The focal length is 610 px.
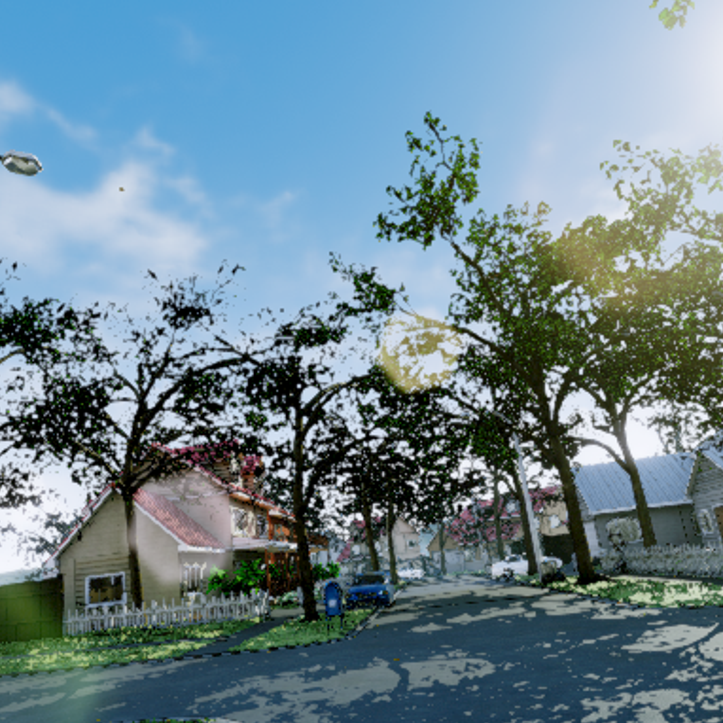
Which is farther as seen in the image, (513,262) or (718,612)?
(513,262)

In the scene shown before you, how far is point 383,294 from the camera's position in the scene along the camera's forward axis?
27.3m

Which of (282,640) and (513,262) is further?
(513,262)

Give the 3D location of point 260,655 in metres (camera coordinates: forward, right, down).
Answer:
(12.41, -2.22, 6.43)

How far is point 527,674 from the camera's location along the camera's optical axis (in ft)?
25.0

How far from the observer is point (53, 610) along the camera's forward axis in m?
22.2

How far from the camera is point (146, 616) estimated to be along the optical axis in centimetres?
2321

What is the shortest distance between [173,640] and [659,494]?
32501 mm

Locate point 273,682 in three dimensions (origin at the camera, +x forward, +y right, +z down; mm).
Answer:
(8921, -1393, 5056)

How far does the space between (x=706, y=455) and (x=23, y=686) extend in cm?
3379

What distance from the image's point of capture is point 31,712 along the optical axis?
27.5ft

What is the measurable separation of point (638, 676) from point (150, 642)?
49.9 feet

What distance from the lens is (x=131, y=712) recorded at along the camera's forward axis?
25.1 feet

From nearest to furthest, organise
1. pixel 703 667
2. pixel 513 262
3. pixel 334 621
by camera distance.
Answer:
pixel 703 667 → pixel 334 621 → pixel 513 262

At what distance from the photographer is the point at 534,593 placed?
23011 mm

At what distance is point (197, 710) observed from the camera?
735cm

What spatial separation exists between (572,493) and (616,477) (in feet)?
59.0

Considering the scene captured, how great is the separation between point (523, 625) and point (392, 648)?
3.29m

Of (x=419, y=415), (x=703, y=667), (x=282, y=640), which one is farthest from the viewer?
(x=419, y=415)

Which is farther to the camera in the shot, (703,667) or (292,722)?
(703,667)

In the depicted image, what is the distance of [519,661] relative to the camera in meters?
8.64

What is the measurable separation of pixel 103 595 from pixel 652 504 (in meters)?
32.8

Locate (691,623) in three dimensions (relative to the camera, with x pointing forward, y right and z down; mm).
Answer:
(10706, 5794, 4689)
